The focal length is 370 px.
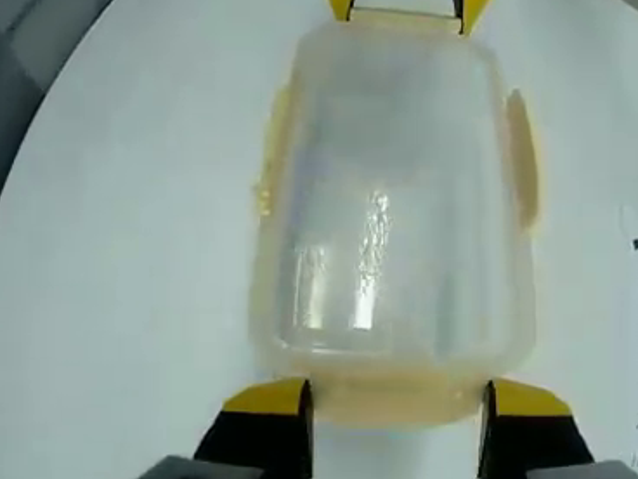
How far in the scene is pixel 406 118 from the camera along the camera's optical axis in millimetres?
206

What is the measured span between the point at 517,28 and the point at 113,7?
0.46 m

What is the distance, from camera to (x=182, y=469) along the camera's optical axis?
0.199 feet

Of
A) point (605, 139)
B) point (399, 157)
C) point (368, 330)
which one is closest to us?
point (368, 330)

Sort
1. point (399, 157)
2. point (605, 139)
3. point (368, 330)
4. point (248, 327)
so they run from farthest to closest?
point (605, 139), point (248, 327), point (399, 157), point (368, 330)

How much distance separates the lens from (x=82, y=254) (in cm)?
23.2

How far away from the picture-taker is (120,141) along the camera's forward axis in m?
0.26

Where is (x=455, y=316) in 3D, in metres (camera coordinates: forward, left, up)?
(0.181, -0.070, -0.042)

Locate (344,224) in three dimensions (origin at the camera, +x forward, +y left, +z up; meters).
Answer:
(0.196, -0.013, 0.008)

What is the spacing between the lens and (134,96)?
0.881 ft

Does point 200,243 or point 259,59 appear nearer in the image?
point 200,243

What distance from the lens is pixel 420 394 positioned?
110 millimetres

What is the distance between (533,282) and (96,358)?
12.47 inches

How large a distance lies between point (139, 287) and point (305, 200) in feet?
0.43

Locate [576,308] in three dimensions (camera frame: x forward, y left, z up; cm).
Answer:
(23.1, -19.7, -6.0)

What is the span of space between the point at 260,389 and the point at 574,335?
24.6 cm

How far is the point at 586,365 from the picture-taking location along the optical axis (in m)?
0.22

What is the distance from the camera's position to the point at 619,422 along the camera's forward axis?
0.662 feet

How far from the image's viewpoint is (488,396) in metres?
0.09

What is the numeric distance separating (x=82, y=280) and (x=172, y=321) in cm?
8.1

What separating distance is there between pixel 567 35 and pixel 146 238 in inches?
19.65

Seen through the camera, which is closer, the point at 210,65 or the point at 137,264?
the point at 137,264

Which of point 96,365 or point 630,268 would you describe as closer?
point 96,365
